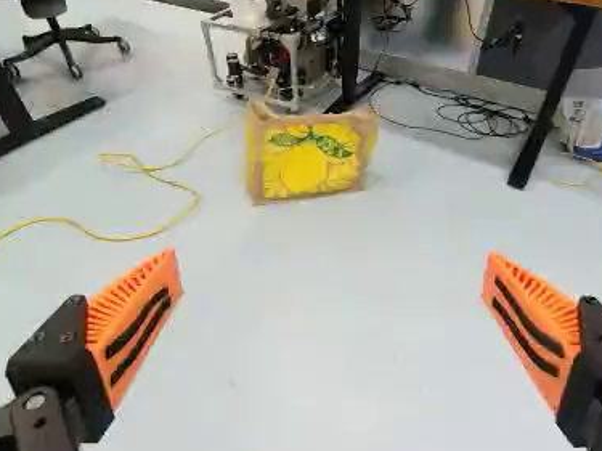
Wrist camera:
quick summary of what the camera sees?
Two orange gripper fingers over a pale floor, with a lemon-print bag, a yellow cable, black wires and some equipment near desk legs in the background.
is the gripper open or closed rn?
Open, fingers wide apart
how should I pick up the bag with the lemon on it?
Grip its top edge gently
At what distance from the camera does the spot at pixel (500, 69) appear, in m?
1.71
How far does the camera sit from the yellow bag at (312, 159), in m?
1.36
